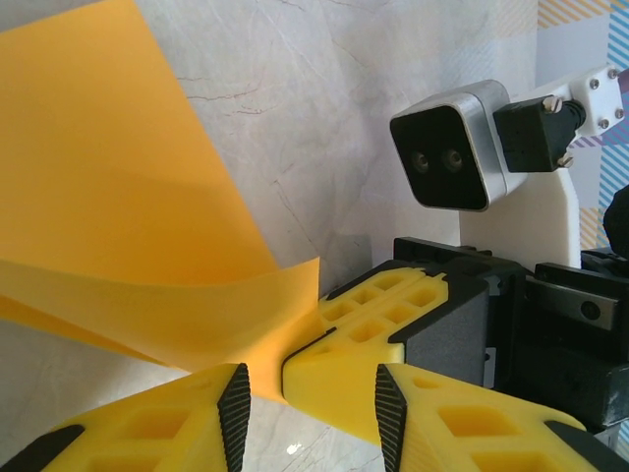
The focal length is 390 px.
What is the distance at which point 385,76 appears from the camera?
192 millimetres

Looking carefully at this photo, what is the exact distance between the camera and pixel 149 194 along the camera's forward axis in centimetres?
9.9

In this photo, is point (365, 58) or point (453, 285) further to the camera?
point (365, 58)

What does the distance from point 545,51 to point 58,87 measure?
639 millimetres

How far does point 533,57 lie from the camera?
0.491 m

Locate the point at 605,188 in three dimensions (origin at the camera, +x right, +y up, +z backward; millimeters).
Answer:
(405, 67, -520)

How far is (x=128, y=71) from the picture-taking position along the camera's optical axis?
0.093m

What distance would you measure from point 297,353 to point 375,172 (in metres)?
0.101

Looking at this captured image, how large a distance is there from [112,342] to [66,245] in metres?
0.026

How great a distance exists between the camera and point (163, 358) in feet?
0.334

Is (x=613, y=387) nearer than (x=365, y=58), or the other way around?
(x=613, y=387)

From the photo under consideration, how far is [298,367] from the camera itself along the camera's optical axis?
12.2cm

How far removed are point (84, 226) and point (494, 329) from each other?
0.133 m

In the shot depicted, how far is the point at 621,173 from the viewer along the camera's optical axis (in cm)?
50.9

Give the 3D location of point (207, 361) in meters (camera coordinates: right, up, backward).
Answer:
(-0.028, -0.035, -0.107)

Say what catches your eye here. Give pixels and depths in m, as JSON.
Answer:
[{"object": "orange-yellow paper", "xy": [119, 197], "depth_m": 0.093}]

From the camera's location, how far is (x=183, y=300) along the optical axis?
99 millimetres

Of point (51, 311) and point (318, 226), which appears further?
point (318, 226)
